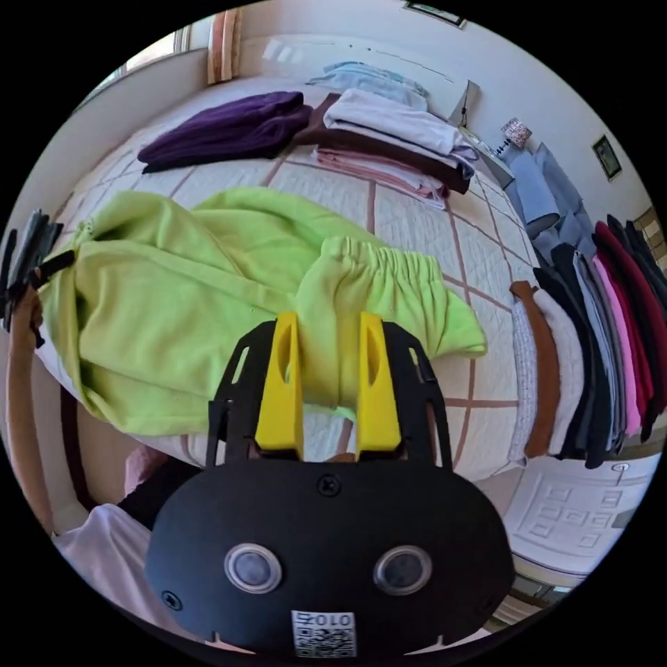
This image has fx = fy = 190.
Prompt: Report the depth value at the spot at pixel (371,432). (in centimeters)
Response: 6.4 cm

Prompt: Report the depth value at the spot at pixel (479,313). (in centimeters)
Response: 28.9 cm

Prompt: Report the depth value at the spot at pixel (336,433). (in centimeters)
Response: 21.0 cm

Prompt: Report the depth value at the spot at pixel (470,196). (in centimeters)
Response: 39.0 cm

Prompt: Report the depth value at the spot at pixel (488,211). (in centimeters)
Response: 39.5 cm

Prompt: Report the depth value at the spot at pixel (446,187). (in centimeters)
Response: 28.6 cm

